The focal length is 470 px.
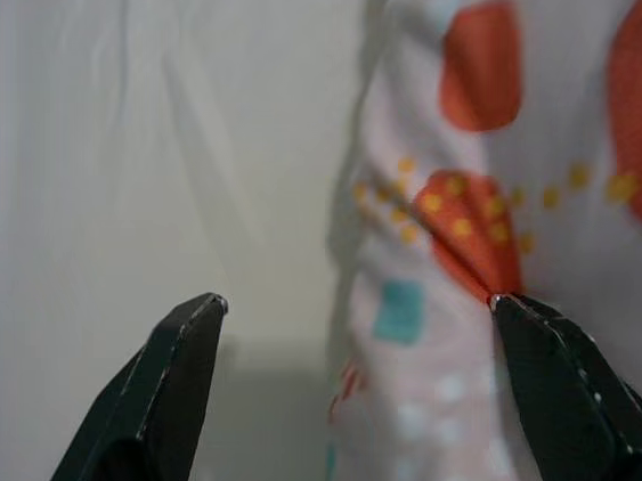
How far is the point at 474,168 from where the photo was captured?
10.9 cm

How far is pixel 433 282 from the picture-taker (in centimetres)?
11.2

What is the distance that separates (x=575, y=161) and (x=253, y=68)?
0.18 meters

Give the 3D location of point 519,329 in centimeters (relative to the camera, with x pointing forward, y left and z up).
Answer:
(9.3, -4.0, -1.8)

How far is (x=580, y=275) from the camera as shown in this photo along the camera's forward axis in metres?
0.10

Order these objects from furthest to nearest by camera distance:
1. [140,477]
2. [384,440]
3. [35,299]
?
[35,299]
[384,440]
[140,477]

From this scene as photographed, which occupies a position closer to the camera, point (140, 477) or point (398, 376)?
point (140, 477)

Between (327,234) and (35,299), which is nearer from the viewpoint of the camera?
(327,234)

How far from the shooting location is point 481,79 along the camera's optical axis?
0.10m

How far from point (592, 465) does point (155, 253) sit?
187mm

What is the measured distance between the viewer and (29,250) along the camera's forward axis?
0.26m

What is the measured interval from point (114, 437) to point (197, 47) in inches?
9.42

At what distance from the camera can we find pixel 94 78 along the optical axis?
292 mm

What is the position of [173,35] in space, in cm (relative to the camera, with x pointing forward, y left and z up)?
(27.3, 8.7, 12.1)

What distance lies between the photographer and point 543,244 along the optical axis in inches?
4.03

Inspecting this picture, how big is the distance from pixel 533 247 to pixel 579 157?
0.02 metres

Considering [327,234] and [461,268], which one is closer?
[461,268]

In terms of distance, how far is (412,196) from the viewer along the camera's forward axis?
115 millimetres

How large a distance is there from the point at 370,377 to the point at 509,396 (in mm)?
32

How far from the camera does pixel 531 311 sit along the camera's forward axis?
0.297 ft

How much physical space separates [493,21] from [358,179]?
0.05 meters

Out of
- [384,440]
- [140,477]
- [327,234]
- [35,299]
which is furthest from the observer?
[35,299]

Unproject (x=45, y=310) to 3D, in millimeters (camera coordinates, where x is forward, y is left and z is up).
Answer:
(231, 136, -35)
